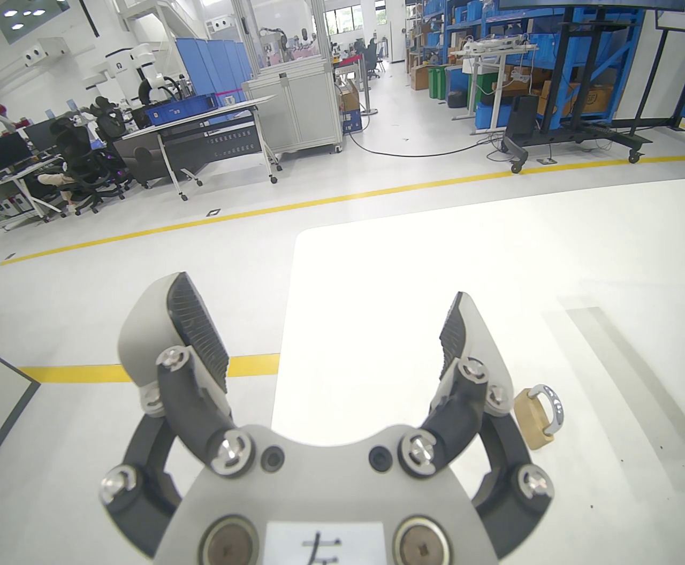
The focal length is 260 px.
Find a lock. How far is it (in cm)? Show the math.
Position in the image: (535, 420)
Opposite edges: (530, 388), (550, 442)
Apparent span = sqrt((550 - 530)^2 + (442 - 388)^2) = 58 px
Actual span: about 4.5 cm
Depth = focal length * actual span / apparent span = 260 * 4.5 / 58 = 20.2 cm
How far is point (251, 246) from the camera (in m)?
1.99
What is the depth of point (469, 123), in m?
3.09
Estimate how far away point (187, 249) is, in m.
2.15
